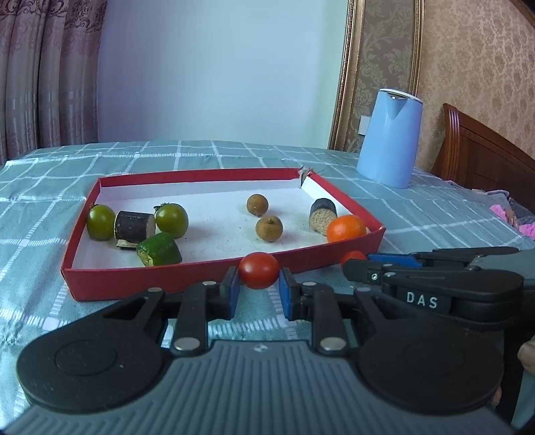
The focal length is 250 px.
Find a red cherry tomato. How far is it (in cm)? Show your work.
Position in the image: (259, 269)
Endpoints: (259, 252), (259, 289)
Span in pixels = 289 - 252 = 37 px
Actual span ~ 2.3 cm
Depth = focal length * actual span / span in pixels = 250 * 2.3 / 37 = 15.5 cm
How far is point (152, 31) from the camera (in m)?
0.900
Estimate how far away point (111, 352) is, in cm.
4.9
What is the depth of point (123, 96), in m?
1.044
